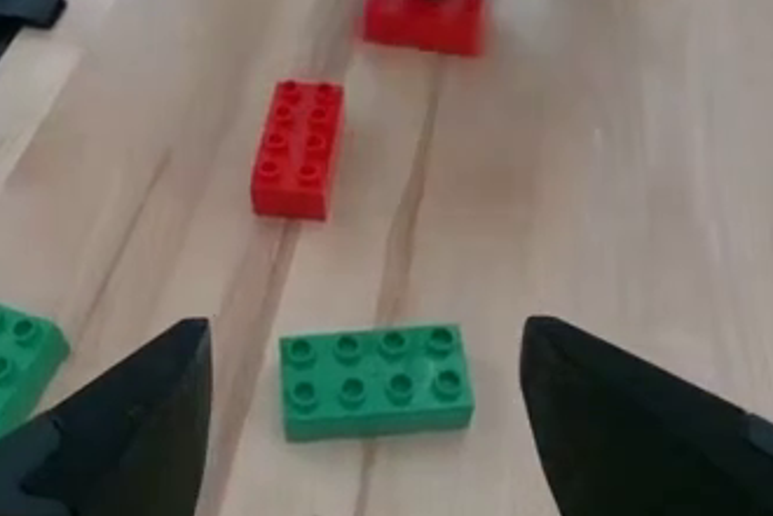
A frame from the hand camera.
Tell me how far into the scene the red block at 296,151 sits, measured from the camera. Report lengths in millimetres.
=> 321 mm
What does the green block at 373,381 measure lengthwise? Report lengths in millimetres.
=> 62 mm
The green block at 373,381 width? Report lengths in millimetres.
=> 34 mm
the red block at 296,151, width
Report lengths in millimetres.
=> 31 mm
